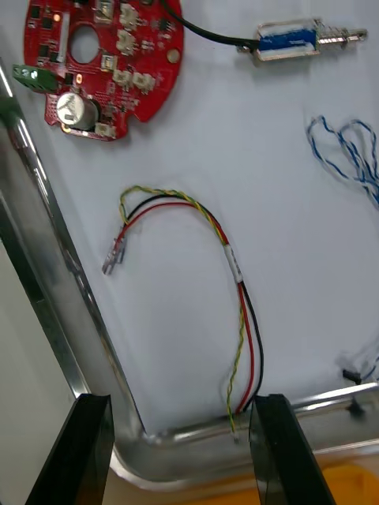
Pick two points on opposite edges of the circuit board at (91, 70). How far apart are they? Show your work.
True span ≈ 7.3 cm
Edges: (35, 70), (179, 70)
Apparent span = 179 - 35 = 144 px
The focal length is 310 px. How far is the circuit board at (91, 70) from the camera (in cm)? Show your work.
Distance from the camera = focal length · true span / apparent span = 310 · 7.3 / 144 = 15.7 cm
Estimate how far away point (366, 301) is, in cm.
19.0
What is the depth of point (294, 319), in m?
0.20
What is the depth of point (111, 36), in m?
0.16
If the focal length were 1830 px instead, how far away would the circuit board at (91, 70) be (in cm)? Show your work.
Distance from the camera = focal length · true span / apparent span = 1830 · 7.3 / 144 = 92.8 cm
